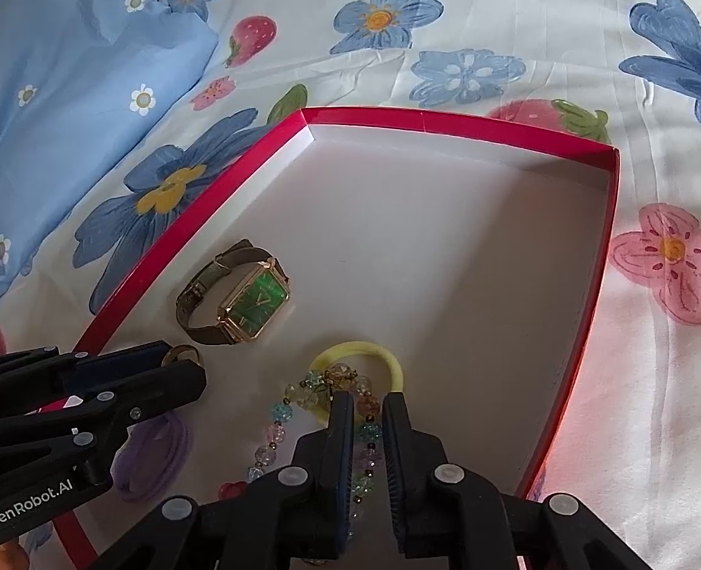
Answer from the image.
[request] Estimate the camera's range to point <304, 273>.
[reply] 17.8 cm
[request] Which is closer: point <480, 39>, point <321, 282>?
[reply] Point <321, 282>
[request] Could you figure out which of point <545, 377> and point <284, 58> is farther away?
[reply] Point <284, 58>
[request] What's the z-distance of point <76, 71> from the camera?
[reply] 45.4 cm
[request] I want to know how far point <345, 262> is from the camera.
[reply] 17.5 cm
